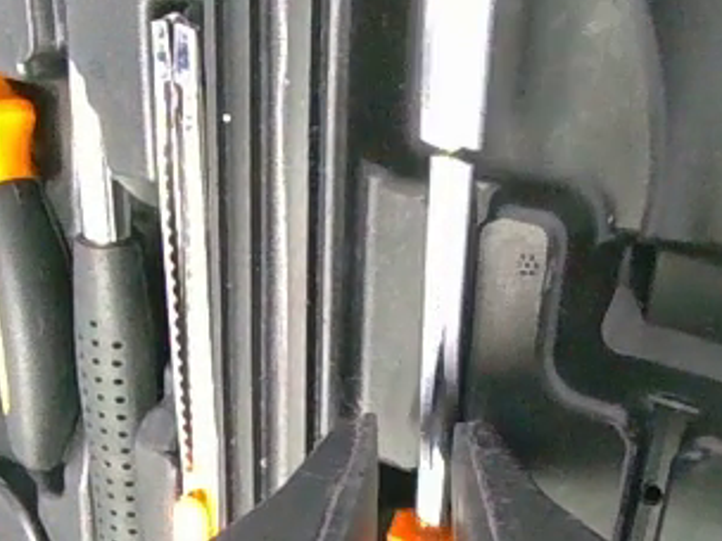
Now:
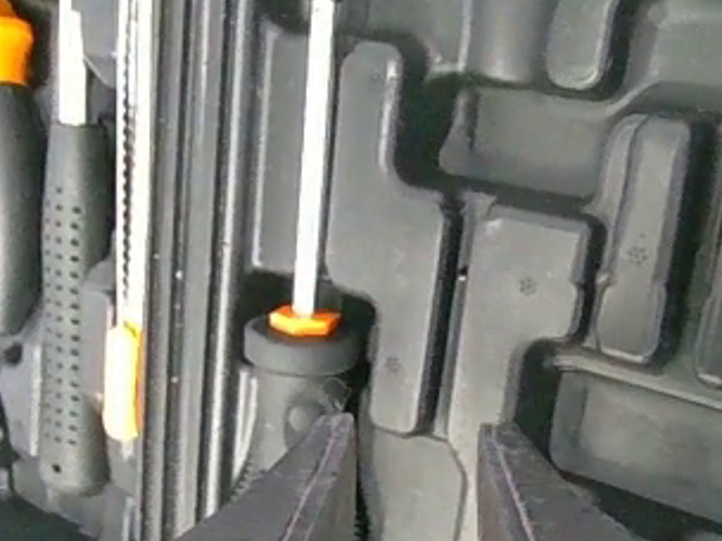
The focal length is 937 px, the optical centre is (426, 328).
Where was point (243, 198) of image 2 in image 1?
[342, 379]
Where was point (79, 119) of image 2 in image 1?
[108, 237]
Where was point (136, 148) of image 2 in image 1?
[191, 293]
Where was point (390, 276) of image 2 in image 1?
hidden
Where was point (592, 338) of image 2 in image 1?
out of view
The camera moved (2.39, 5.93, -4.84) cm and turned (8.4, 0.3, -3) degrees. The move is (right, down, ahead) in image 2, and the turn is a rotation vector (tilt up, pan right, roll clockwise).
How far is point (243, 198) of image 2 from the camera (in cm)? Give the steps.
In image 1: (342, 379)
Lens distortion: small
With the camera's turn undone = (342, 379) rotated by (-8.4, -0.3, 3) degrees = (329, 514)
Parallax in y = 514 - 198 = 316 px
Pixels from centre = 514 - 328 = 186 px
Depth = (focal length * move down - pixels from centre * move ahead) / parallax = (937 * 5.93 - 186 * (-4.84)) / 316 = (5556.41 - (-900.24)) / 316 = 6456.65 / 316 = 20.4 cm
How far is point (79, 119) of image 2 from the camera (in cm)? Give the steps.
In image 1: (108, 237)
Lens distortion: small
With the camera's turn undone = (108, 237) rotated by (-8.4, -0.3, 3) degrees = (106, 358)
Parallax in y = 358 - 119 = 239 px
Pixels from centre = 358 - 328 = 30 px
Depth = (focal length * move down - pixels from centre * move ahead) / parallax = (937 * 5.93 - 30 * (-4.84)) / 239 = (5556.41 - (-145.2)) / 239 = 5701.61 / 239 = 23.9 cm
